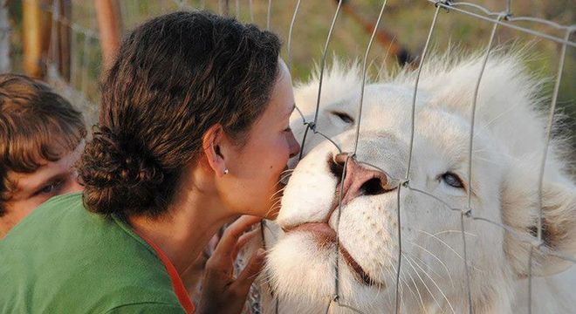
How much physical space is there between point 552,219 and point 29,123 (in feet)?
6.57

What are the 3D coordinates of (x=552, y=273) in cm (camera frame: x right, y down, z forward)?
(82, 36, 287)

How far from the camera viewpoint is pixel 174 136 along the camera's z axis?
2555mm

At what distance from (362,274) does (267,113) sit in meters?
0.54

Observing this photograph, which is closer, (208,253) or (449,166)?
(449,166)

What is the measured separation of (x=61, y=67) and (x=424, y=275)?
4435 millimetres

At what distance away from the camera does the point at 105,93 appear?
268cm

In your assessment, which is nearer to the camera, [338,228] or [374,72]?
[338,228]

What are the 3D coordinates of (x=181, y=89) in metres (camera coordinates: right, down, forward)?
(-0.30, -0.19, 2.55)

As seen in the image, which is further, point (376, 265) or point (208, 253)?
point (208, 253)

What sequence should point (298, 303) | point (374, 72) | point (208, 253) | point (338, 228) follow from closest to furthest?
point (338, 228), point (298, 303), point (208, 253), point (374, 72)

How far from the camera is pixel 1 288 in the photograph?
8.55ft

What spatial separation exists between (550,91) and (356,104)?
2721 millimetres

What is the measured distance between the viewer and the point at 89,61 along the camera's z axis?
27.8 ft

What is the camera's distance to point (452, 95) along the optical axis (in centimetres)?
314

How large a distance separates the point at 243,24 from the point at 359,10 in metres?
7.01

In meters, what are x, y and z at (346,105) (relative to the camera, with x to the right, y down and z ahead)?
(0.19, -0.17, 3.09)

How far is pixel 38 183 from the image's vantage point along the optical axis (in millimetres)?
3562

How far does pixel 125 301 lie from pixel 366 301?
69cm

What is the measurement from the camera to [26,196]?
11.7ft

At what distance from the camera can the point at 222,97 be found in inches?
102

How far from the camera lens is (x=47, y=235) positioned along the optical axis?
8.68ft

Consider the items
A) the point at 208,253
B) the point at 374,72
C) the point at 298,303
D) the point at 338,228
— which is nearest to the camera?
the point at 338,228
